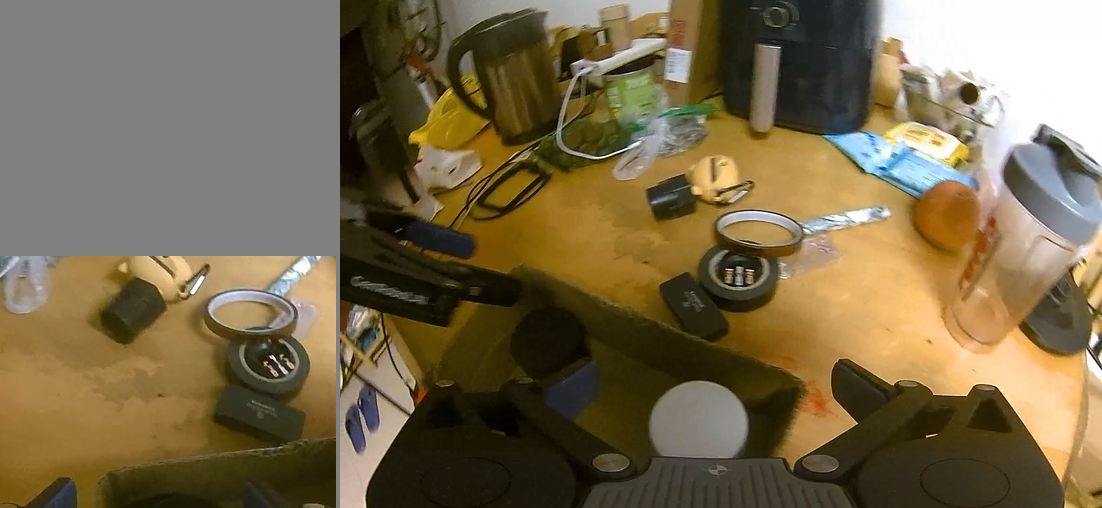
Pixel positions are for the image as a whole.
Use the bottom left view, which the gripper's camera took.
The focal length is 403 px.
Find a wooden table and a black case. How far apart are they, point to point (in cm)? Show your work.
Wooden table: pixel (36, 386), depth ≈ 32.8 cm
Black case: pixel (259, 413), depth ≈ 29.9 cm
Difference in the image plane ≈ 18.2 cm
Depth difference = 32.8 − 29.9 = 2.9 cm
Straight-line distance = √(difference in the image plane² + depth difference²) = √(18.2² + 2.9²) = 18.4 cm
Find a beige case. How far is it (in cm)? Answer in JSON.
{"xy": [160, 262], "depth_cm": 36.5}
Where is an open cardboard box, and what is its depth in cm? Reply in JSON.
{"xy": [273, 452], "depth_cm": 22.0}
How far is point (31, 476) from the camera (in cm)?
28.2
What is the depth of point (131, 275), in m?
0.373
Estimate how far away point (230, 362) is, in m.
0.324
